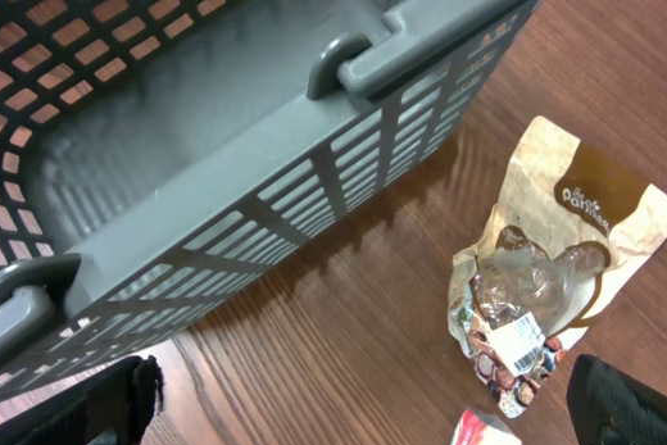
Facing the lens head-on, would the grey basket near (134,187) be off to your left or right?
right
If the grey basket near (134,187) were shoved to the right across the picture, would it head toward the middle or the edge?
the middle
